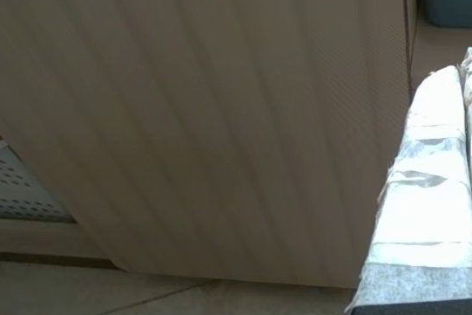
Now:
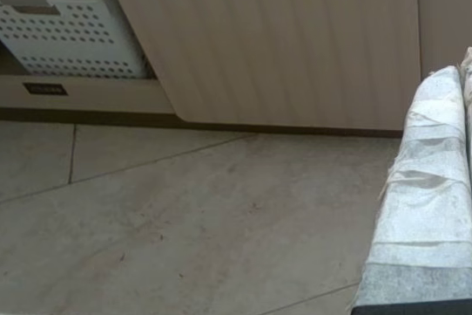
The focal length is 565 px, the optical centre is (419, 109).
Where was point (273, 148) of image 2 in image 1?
[235, 304]
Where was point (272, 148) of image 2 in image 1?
[234, 304]
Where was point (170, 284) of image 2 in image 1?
out of view
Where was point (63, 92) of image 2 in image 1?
out of view
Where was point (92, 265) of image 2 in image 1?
out of view
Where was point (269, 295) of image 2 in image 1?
out of view
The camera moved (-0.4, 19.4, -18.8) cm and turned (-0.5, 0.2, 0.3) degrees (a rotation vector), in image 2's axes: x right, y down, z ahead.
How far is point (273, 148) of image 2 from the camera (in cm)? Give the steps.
Same point in image 1: (235, 304)
Lens distortion: small
With the camera's turn undone = (235, 304) rotated by (0.5, -0.2, -0.3) degrees = (234, 300)
Parallax in y = 300 - 148 = 152 px
Pixels from centre = 300 - 109 = 191 px
Depth = (focal length * move down - pixels from centre * move ahead) / parallax = (565 * 19.4 - 191 * (-18.8)) / 152 = (10961 - (-3590.8)) / 152 = 14551.8 / 152 = 95.7 cm
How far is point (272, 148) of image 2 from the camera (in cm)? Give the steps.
Same point in image 1: (234, 304)
Lens distortion: small
With the camera's turn undone = (234, 304) rotated by (0.5, -0.2, -0.3) degrees = (233, 300)
Parallax in y = 300 - 148 = 152 px
Pixels from centre = 300 - 109 = 191 px
Depth = (focal length * move down - pixels from centre * move ahead) / parallax = (565 * 19.4 - 191 * (-18.8)) / 152 = (10961 - (-3590.8)) / 152 = 14551.8 / 152 = 95.7 cm
